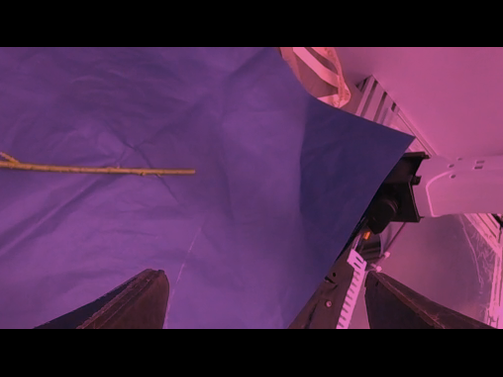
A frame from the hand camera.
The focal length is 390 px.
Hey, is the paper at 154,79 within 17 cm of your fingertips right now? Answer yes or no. No.
